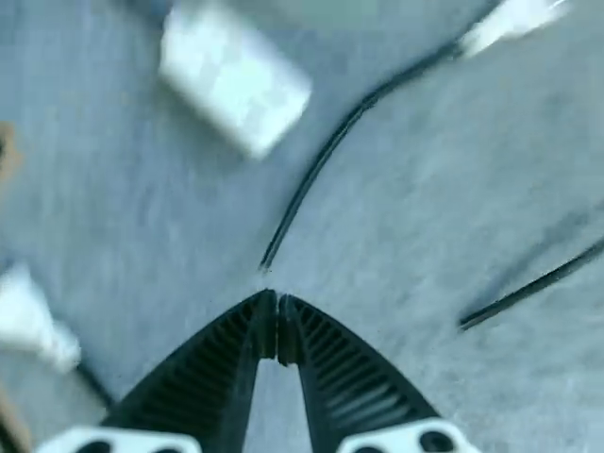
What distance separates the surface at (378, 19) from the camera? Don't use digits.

One hundred seventy-one millimetres

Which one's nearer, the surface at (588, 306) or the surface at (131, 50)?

The surface at (131, 50)

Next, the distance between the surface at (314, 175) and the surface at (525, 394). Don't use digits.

One hundred thirty-four millimetres

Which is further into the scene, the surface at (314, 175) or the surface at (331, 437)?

The surface at (314, 175)

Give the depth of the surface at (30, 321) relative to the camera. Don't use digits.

One hundred sixty millimetres

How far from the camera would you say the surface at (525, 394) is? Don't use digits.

One hundred eighty-nine millimetres

